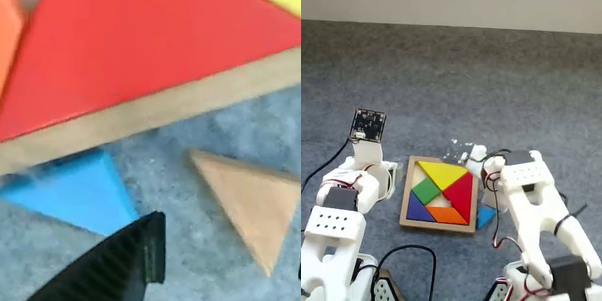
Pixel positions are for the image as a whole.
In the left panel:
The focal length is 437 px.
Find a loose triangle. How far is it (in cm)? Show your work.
Pixel: (254, 202)
Endpoints: (226, 215), (290, 173)
Size in pixels = sqrt((290 - 226)^2 + (215 - 173)^2) = 77 px
True size ≈ 2.3 cm
Distance from the camera = focal length * true size / size in pixels = 437 * 2.3 / 77 = 13.1 cm
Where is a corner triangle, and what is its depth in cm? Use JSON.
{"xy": [75, 191], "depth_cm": 12.4}
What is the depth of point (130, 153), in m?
0.131
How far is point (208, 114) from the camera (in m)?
0.128
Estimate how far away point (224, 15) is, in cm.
10.9
